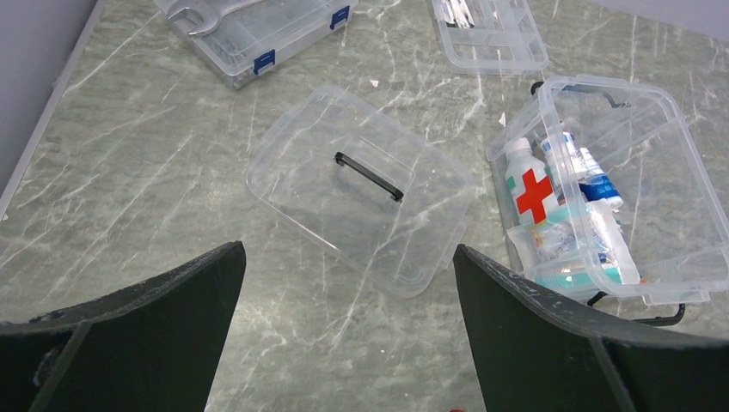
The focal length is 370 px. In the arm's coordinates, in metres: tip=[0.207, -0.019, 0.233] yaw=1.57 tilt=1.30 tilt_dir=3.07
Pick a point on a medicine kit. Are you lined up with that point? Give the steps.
Medicine kit: at (687, 214)
Spot straight below the gripper: (301, 316)
Gap right in the image ~ 0.371 m
Gap up in the image ~ 0.102 m
Image right, in the arm's axes = (cos(yaw), sin(yaw)) = (cos(1.57), sin(1.57)) = (0.001, 1.000)
Image up, in the arm's axes = (-sin(yaw), cos(yaw)) = (-1.000, 0.001)
Move = gap right * image right + gap up * image up = 0.371 * (0.001, 1.000) + 0.102 * (-1.000, 0.001) = (-0.102, 0.371) m
New position = tip + move = (0.207, -0.019) + (-0.102, 0.371) = (0.105, 0.352) m
Distance to move = sqrt((-0.102)**2 + 0.371**2) = 0.385 m
Lined up (within 0.02 m)? 0.385 >= 0.02, so no
